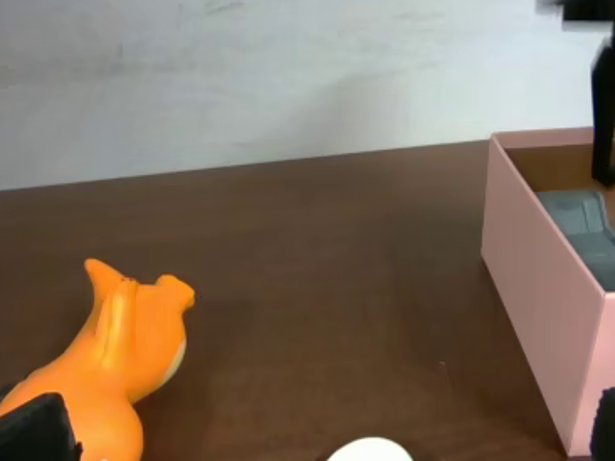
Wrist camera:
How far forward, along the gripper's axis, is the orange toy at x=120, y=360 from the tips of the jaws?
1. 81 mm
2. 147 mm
2.
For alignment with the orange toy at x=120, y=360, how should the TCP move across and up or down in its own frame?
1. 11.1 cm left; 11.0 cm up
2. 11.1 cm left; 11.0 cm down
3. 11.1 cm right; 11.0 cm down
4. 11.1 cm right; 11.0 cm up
2.
